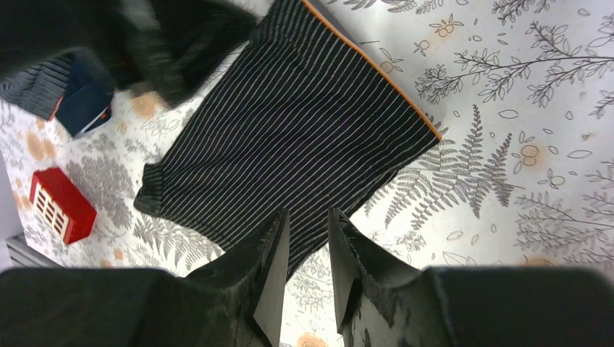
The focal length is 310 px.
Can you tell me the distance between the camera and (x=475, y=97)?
19.9 cm

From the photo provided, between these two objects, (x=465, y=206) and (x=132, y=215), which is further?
(x=132, y=215)

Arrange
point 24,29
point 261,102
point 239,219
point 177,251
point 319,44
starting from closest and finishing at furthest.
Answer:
point 24,29
point 319,44
point 261,102
point 239,219
point 177,251

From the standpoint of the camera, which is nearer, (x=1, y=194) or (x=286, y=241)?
(x=286, y=241)

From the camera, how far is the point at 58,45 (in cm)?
14.2

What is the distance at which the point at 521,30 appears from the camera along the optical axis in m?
0.179

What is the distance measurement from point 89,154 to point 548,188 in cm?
50.0

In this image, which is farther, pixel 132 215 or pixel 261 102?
pixel 132 215

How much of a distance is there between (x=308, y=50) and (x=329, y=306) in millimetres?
232

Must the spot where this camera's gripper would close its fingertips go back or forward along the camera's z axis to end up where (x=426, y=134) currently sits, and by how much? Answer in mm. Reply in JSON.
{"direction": "forward", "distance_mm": 53}

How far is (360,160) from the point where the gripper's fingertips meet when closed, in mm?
97

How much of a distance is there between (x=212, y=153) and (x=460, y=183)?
22.0 cm

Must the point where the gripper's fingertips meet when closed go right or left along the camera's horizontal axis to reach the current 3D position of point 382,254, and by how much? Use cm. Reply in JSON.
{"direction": "right", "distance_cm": 2.2}

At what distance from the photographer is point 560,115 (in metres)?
0.182

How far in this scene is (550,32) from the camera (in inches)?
6.86

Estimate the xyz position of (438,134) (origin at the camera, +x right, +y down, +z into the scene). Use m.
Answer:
(0.082, -0.028, 0.200)

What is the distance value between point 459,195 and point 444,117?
56mm

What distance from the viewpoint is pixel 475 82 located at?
0.197 m

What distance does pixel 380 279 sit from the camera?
0.226 ft

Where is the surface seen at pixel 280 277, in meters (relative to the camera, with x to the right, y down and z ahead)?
(-0.010, 0.036, 0.111)

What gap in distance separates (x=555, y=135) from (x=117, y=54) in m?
0.247

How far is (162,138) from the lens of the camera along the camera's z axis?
1.124 feet

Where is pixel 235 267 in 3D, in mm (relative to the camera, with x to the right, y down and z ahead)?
(-19, 23, 79)

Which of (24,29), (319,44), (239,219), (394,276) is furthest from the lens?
(239,219)

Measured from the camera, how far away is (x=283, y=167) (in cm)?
27.1

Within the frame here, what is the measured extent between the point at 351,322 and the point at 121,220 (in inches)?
17.53

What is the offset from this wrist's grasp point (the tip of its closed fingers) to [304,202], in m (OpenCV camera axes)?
(-0.004, 0.003, 0.123)
